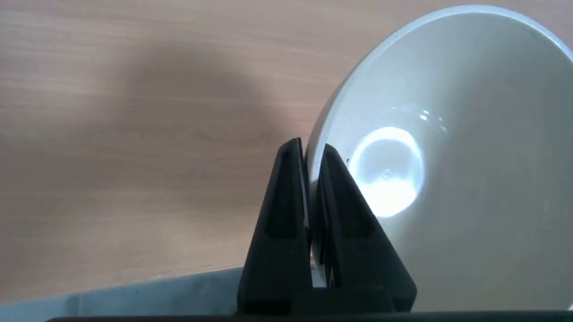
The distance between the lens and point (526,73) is 0.13 metres.
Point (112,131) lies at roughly 0.20 metres from the camera.
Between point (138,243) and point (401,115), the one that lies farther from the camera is point (138,243).
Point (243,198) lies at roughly 0.22 metres from the camera.
